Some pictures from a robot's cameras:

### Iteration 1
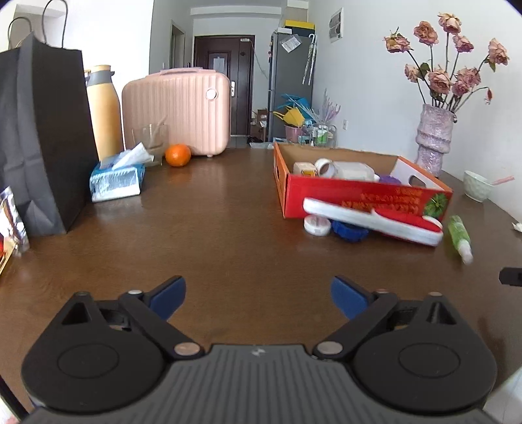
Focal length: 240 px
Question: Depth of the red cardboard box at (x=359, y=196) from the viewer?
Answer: 354mm


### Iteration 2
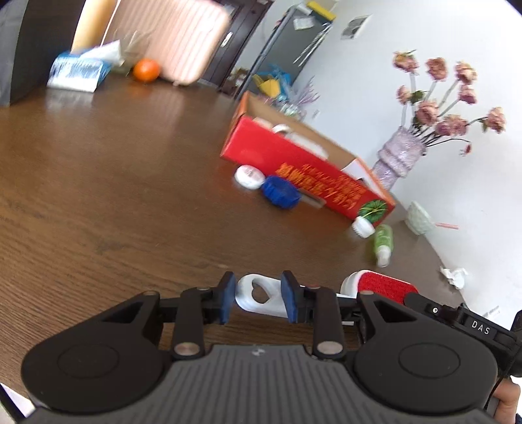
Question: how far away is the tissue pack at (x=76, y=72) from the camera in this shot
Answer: 263mm

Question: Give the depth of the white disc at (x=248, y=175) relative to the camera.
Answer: 320mm

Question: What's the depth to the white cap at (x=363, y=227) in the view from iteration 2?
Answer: 395mm

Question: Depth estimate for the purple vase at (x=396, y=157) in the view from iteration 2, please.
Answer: 703mm


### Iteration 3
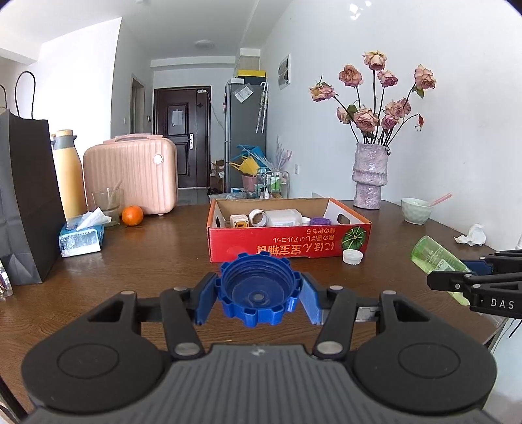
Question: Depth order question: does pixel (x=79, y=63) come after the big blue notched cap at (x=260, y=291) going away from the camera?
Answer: Yep

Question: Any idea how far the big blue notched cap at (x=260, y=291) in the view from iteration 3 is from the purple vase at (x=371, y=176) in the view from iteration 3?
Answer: 774mm

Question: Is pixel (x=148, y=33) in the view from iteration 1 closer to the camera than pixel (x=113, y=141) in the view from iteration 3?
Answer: Nope

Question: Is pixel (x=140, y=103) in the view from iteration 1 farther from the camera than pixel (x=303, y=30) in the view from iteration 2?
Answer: Nope

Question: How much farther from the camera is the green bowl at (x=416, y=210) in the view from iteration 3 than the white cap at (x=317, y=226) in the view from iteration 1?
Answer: 316mm

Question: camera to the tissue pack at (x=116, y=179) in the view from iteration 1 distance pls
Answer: 390mm

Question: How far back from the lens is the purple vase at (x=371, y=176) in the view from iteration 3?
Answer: 785mm

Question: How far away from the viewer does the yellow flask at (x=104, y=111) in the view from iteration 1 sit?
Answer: 548mm

